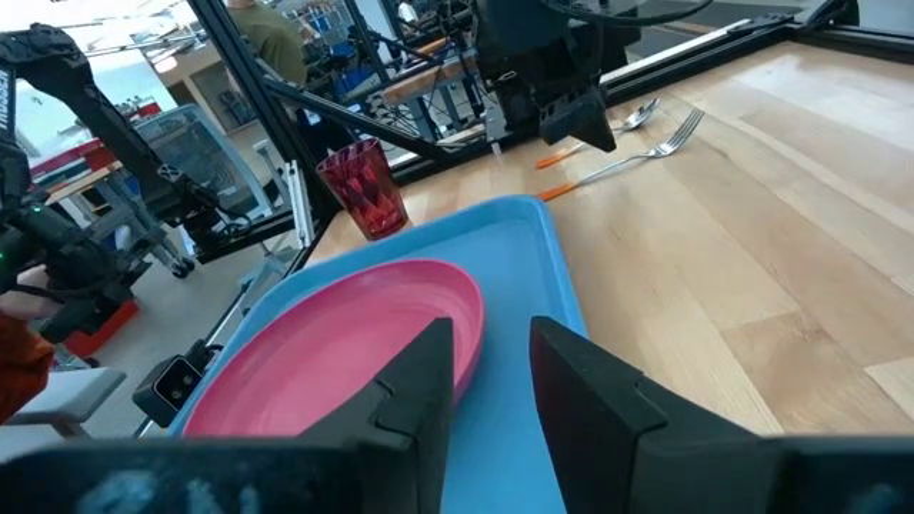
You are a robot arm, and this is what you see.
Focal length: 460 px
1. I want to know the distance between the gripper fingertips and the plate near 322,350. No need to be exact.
34 centimeters
